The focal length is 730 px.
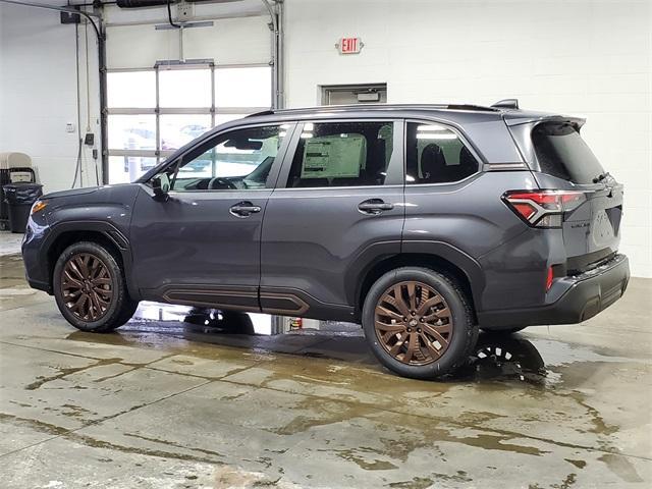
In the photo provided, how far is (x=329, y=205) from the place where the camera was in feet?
15.8

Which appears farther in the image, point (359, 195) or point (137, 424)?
point (359, 195)

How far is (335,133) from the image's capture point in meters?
4.99

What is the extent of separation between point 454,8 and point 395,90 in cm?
132

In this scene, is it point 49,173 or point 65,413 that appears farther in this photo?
point 49,173

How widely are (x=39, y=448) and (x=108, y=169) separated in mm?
10210

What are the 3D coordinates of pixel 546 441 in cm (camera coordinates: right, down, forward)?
(111, 99, 366)

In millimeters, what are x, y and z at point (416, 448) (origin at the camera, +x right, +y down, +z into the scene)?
(442, 1002, 3559)

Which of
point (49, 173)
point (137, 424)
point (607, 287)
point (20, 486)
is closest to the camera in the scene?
point (20, 486)

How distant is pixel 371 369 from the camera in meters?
4.95

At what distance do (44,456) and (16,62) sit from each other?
12360 millimetres

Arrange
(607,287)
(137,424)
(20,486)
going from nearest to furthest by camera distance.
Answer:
(20,486), (137,424), (607,287)

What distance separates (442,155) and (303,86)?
644cm

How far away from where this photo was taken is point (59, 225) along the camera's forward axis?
579cm

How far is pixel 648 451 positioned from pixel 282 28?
28.8ft

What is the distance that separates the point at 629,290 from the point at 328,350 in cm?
430

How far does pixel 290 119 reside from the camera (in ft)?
17.0

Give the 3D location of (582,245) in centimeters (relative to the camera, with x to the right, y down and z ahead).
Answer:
(155, 0, 440)

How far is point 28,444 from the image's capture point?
141 inches

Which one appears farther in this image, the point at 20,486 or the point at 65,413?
the point at 65,413

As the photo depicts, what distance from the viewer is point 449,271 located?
181 inches

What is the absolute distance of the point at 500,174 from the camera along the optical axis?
439 cm

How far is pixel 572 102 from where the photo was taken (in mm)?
9117
